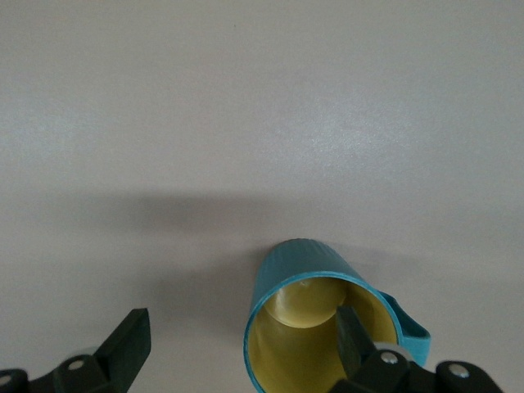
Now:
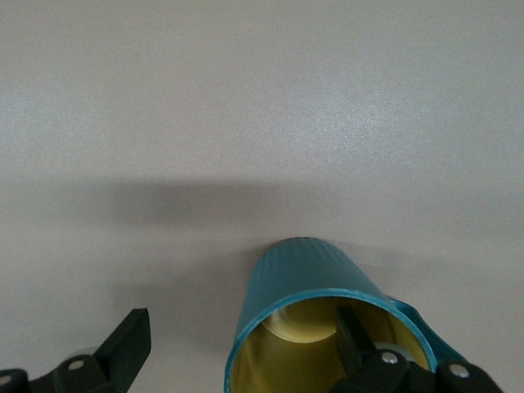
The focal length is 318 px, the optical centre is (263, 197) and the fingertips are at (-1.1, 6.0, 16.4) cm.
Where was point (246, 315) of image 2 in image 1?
[255, 305]
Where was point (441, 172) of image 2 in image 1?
[416, 186]
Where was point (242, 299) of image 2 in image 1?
[249, 290]
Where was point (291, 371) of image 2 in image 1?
[294, 352]
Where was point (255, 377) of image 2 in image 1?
[264, 355]
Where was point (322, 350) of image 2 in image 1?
[320, 334]
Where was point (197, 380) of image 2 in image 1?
[212, 361]
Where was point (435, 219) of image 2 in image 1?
[412, 225]
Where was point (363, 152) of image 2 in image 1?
[352, 169]
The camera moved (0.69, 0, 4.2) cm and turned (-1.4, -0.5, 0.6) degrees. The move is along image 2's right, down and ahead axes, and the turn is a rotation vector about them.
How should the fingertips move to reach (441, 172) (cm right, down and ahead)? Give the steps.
Match in image 1: (416, 186)
Lens distortion: small
Without the rotation = (416, 186) rotated by (1.4, 0.5, -0.6) degrees = (419, 177)
Shift in x = 419 - 441 = -22 px
Pixels from centre = 419 - 263 = 156 px
Depth = (focal length * move right - pixels from centre * move ahead) / shift = (318 * 0.69 - 156 * 4.2) / (-22) = (219.42 - 655.2) / (-22) = -435.78 / (-22) = 19.8 cm
Right of the camera = (x - centre x) * depth / focal length = (441 - 263) * 19.8 / 318 = 11.1 cm
Down from the camera = (y - centre y) * depth / focal length = (172 - 197) * 19.8 / 318 = -1.6 cm
From the fingertips = (right, down, depth) - fingertips = (11.1, -1.6, 19.8) - (-1.1, 6.0, 16.4) = (12.2, -7.6, 3.4) cm
Would the fingertips close on that exact spot? no
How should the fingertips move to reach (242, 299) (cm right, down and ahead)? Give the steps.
Match in image 1: (249, 290)
Lens distortion: small
Without the rotation = (249, 290) rotated by (1.4, 0.5, -0.6) degrees = (253, 282)
Shift in y = 282 - 299 = -17 px
Pixels from centre = 282 - 197 = 85 px
Depth = (focal length * move down - pixels from centre * move ahead) / shift = (318 * 0 - 85 * 4.2) / (-17) = (0 - 357) / (-17) = -357 / (-17) = 21.0 cm
Right of the camera = (x - centre x) * depth / focal length = (242 - 263) * 21.0 / 318 = -1.4 cm
Down from the camera = (y - centre y) * depth / focal length = (299 - 197) * 21.0 / 318 = 6.7 cm
From the fingertips = (right, down, depth) - fingertips = (-1.4, 6.7, 21.0) - (-1.1, 6.0, 16.4) = (-0.3, 0.7, 4.6) cm
Would the fingertips close on that exact spot? no
